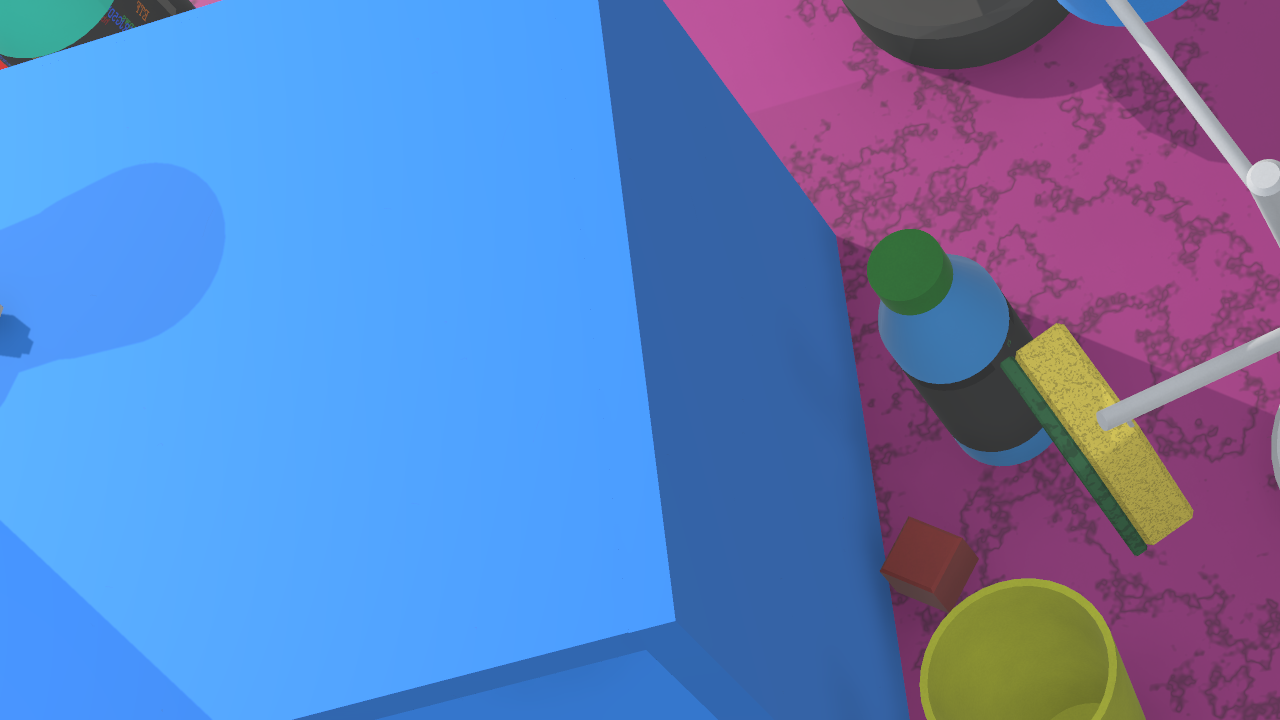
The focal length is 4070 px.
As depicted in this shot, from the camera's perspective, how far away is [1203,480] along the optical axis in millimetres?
1601

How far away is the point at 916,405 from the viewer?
1661 mm

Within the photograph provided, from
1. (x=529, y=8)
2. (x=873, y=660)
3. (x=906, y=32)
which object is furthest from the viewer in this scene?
(x=906, y=32)

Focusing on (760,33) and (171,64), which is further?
(760,33)

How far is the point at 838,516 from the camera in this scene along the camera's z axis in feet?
5.189

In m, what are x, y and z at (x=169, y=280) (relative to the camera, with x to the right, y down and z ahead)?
(-0.169, -0.029, 1.464)

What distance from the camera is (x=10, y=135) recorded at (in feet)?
4.980

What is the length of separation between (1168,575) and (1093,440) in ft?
0.494

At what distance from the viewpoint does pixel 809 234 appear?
1662mm

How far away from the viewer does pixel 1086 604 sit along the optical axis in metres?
1.485

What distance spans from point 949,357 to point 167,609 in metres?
0.327

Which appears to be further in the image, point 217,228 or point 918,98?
point 918,98

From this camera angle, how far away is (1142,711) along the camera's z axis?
1541 mm

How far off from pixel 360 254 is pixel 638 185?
101 mm

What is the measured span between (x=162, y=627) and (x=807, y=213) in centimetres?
38.4

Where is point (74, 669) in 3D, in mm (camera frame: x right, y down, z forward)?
(-196, 107, 1410)

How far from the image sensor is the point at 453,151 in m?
1.442

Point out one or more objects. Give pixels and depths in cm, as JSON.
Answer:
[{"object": "bottle", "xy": [955, 344], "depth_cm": 154.5}]
